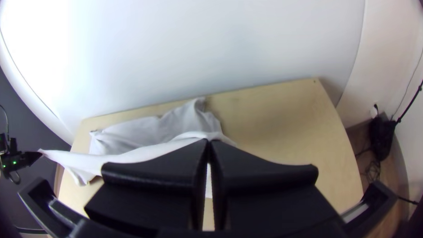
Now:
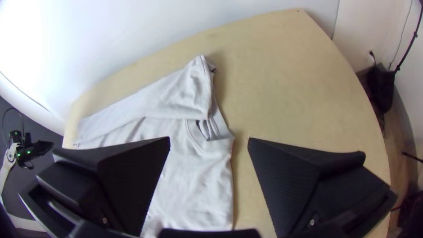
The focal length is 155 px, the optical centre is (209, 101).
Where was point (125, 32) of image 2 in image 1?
[151, 76]
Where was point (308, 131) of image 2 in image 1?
hidden
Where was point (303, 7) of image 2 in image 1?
[320, 75]
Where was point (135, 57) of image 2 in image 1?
[156, 99]
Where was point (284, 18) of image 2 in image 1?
[300, 89]
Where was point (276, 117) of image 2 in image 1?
hidden
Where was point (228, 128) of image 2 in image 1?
hidden
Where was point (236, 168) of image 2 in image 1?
hidden
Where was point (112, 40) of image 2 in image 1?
[137, 79]
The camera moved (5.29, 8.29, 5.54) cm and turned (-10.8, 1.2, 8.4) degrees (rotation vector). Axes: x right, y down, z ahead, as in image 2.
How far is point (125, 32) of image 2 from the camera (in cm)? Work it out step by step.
In image 1: (151, 76)
Lens distortion: too large to triangulate
Estimated depth ≈ 43.7 cm
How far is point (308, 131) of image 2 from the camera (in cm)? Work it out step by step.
In image 1: hidden, so can't triangulate
Estimated depth ≈ 22.8 cm
